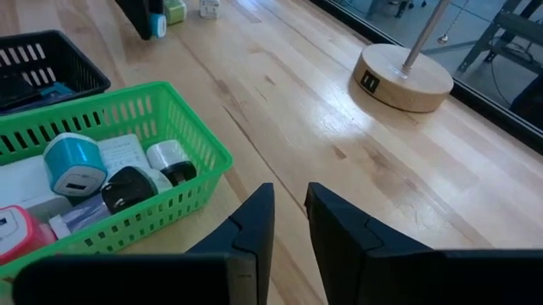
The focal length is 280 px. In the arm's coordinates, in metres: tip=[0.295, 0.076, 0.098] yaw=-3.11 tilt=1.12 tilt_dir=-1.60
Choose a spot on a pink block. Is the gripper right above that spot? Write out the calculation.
Pink block: at (17, 233)
Going straight down, the gripper lands at: (264, 290)
Offset right in the picture ≈ -0.131 m
Offset up in the picture ≈ 0.002 m
Picture right, in the arm's axes = (cos(yaw), sin(yaw)) = (cos(-3.11), sin(-3.11)) = (-1.000, -0.032)
Picture up, in the arm's axes = (-sin(yaw), cos(yaw)) = (0.032, -1.000)
Move = offset right · picture right + offset up · picture up = -0.131 · (-1.000, -0.032) + 0.002 · (0.032, -1.000) = (0.131, 0.002) m
Goal = tip + move = (0.295, 0.076) + (0.131, 0.002) = (0.426, 0.078) m
Distance to move = √(0.131² + 0.002²) = 0.131 m
Lined up (within 0.02 m)? 0.131 ≥ 0.02, so no
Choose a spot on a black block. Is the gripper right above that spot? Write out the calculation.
Black block: at (127, 188)
Going straight down, the gripper lands at: (264, 290)
Offset right in the picture ≈ -0.091 m
Offset up in the picture ≈ 0.037 m
Picture right, in the arm's axes = (cos(yaw), sin(yaw)) = (cos(-3.11), sin(-3.11)) = (-1.000, -0.032)
Picture up, in the arm's axes = (-sin(yaw), cos(yaw)) = (0.032, -1.000)
Move = offset right · picture right + offset up · picture up = -0.091 · (-1.000, -0.032) + 0.037 · (0.032, -1.000) = (0.092, -0.034) m
Goal = tip + move = (0.295, 0.076) + (0.092, -0.034) = (0.387, 0.042) m
Distance to move = √(0.092² + (-0.034)²) = 0.098 m
Lined up (within 0.02 m)? 0.098 ≥ 0.02, so no
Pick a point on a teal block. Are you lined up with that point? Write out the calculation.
Teal block: at (75, 165)
Going straight down, the gripper lands at: (264, 290)
Offset right in the picture ≈ -0.128 m
Offset up in the picture ≈ 0.052 m
Picture right, in the arm's axes = (cos(yaw), sin(yaw)) = (cos(-3.11), sin(-3.11)) = (-1.000, -0.032)
Picture up, in the arm's axes = (-sin(yaw), cos(yaw)) = (0.032, -1.000)
Move = offset right · picture right + offset up · picture up = -0.128 · (-1.000, -0.032) + 0.052 · (0.032, -1.000) = (0.130, -0.048) m
Goal = tip + move = (0.295, 0.076) + (0.130, -0.048) = (0.425, 0.028) m
Distance to move = √(0.130² + (-0.048)²) = 0.139 m
Lined up (within 0.02 m)? 0.139 ≥ 0.02, so no
